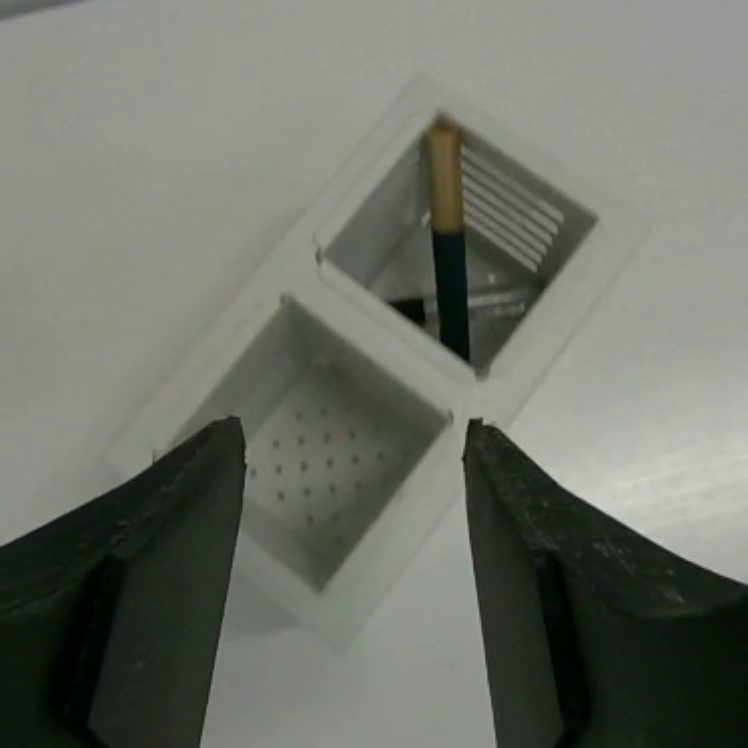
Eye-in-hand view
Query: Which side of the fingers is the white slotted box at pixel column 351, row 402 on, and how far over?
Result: Left 0.4 in.
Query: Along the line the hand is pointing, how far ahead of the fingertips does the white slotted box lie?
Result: 5.5 in.
